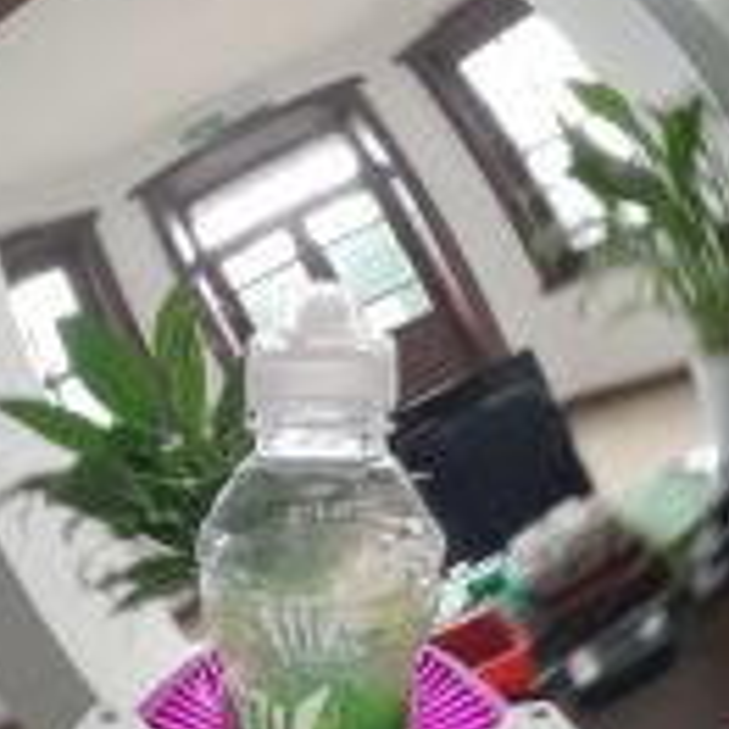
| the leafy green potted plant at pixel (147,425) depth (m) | 0.5 |
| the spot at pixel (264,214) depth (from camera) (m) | 3.8 |
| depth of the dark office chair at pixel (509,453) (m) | 1.0 |
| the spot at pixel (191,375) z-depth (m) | 0.5 |
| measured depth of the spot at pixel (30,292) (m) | 3.1 |
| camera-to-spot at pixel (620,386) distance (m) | 3.3 |
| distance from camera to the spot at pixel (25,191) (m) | 2.9 |
